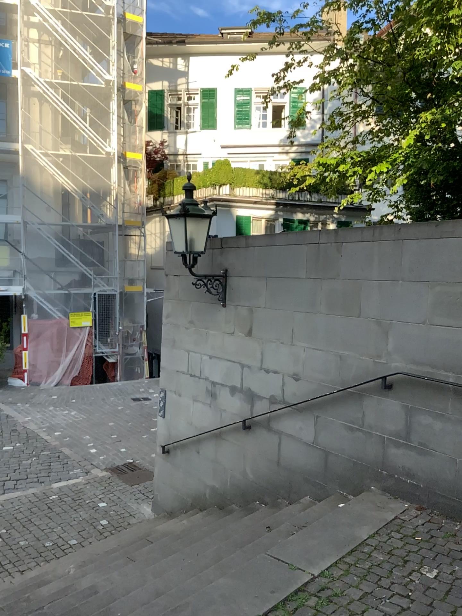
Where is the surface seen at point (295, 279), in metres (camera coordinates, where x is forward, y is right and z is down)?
(4.69, 0.60, -0.20)

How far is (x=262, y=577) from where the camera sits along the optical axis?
286cm

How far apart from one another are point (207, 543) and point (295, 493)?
3.87 ft

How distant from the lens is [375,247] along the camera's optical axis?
13.2ft

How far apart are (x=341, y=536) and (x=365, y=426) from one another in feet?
3.19

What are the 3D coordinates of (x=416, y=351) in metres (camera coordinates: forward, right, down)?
(3.71, 1.34, 0.36)

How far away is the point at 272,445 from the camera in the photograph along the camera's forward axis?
15.6 feet

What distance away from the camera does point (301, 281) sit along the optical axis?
4641 millimetres

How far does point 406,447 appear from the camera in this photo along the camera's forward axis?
12.3ft

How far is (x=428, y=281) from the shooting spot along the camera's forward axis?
364cm

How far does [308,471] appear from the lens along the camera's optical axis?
4445 millimetres

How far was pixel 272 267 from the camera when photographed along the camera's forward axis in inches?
193

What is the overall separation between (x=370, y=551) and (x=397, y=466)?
837 mm

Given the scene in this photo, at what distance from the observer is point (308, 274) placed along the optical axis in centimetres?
458

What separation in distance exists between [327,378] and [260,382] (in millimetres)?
826

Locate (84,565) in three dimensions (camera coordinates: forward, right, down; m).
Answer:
(4.35, -1.23, 2.23)
